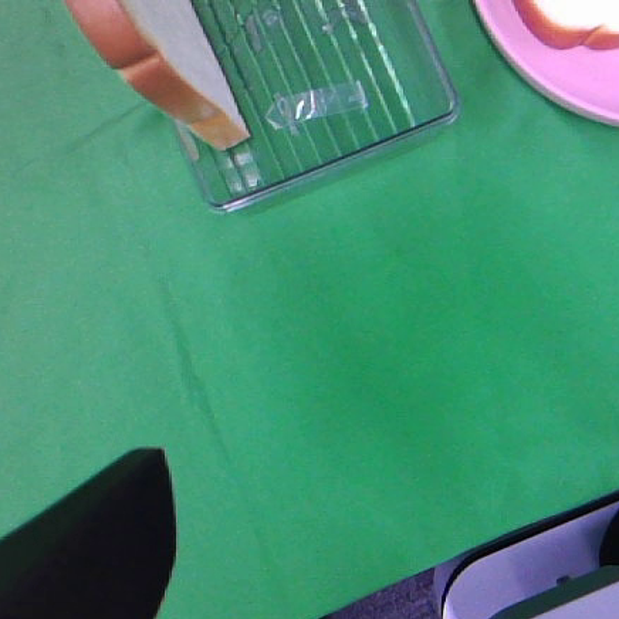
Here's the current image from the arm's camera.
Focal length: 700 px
1. Judging by the photo, are the gripper fingertips left of the bread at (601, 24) or right of it?
left
2. Quick check: if the gripper pushes 70 centimetres straight ahead, do the fingertips go beyond the bread? (Y/N)
Y
3. Should the gripper move down or up in the image to stay away from the bread?
down
